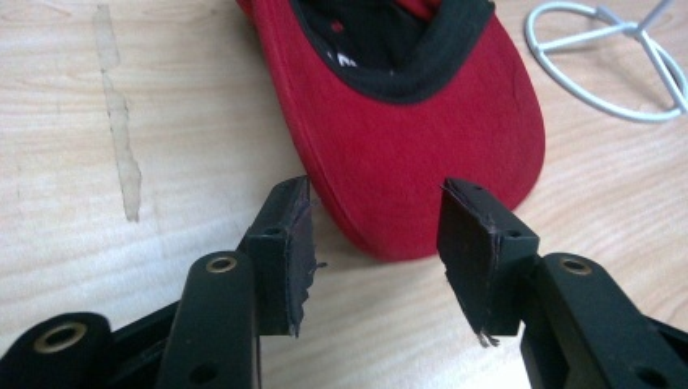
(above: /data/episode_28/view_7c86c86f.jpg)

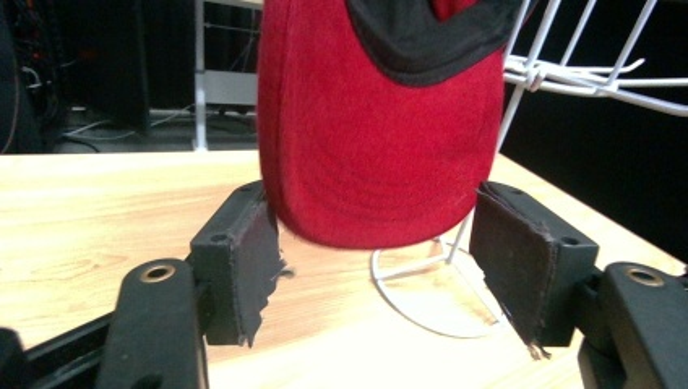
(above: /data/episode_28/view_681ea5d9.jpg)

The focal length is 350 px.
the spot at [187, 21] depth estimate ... 1.730 meters
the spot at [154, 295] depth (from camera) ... 0.061 meters
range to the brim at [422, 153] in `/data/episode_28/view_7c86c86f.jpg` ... 0.182 meters
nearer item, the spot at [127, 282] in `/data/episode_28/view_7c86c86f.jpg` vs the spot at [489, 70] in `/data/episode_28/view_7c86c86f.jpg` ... the spot at [127, 282] in `/data/episode_28/view_7c86c86f.jpg`
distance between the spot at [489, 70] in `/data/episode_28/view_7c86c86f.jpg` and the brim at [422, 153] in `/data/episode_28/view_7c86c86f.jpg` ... 0.087 meters
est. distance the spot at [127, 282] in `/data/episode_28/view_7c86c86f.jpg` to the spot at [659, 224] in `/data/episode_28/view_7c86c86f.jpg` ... 0.277 meters
